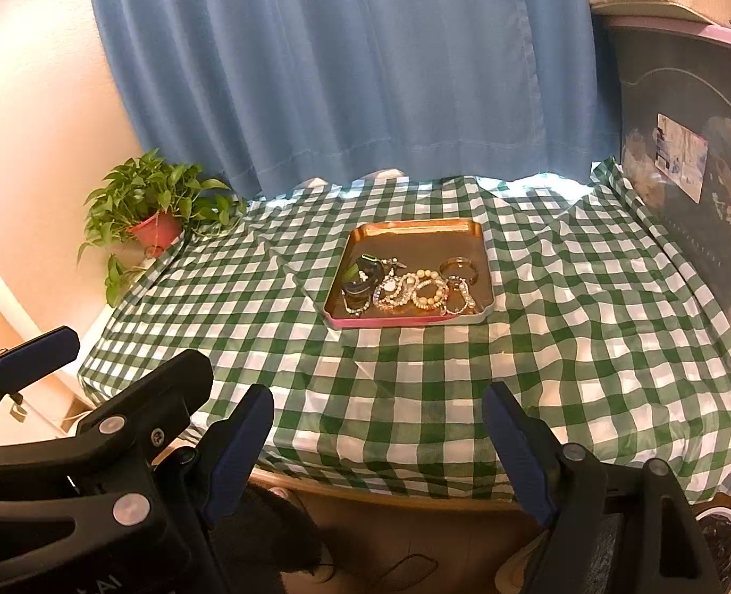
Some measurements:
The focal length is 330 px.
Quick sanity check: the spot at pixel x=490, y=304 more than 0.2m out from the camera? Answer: yes
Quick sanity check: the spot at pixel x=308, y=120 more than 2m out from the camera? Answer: no
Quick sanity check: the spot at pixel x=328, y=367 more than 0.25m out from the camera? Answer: yes
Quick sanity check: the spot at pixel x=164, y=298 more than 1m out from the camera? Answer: no
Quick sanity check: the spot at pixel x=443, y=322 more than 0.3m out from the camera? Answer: yes
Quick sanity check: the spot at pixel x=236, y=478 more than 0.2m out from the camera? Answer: no
